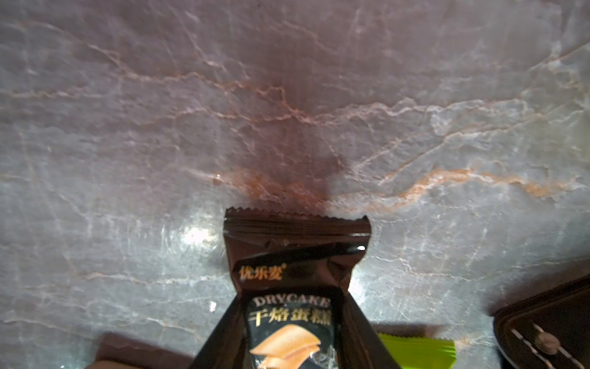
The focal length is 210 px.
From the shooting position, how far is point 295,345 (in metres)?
0.084

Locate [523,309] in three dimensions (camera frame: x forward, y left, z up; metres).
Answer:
(0.122, -0.136, -0.070)

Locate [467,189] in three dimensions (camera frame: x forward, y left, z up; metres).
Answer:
(0.097, -0.081, -0.003)

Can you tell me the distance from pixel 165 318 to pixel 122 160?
0.253 feet

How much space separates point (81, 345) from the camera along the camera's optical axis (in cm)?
10.6

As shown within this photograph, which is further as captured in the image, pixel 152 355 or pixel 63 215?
pixel 152 355

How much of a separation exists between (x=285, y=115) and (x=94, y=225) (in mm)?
90

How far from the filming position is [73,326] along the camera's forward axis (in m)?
0.102

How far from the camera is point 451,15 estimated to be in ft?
0.242

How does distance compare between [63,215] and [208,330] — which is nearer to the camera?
[63,215]

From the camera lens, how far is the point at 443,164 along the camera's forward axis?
0.092 meters

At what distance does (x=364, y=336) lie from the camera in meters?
0.066

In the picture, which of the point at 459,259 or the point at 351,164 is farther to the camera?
the point at 459,259

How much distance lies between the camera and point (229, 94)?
7.6 centimetres

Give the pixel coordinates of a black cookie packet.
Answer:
[296,255]

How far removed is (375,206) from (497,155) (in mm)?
58

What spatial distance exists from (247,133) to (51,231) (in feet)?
0.298

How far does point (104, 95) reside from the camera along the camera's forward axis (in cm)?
7.2
